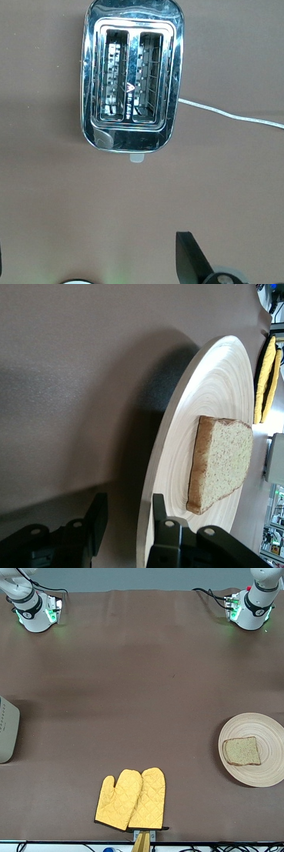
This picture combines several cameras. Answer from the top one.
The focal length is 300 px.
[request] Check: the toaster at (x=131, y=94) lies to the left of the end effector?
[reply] Nope
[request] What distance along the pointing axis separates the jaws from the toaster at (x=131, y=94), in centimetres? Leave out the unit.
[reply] 32
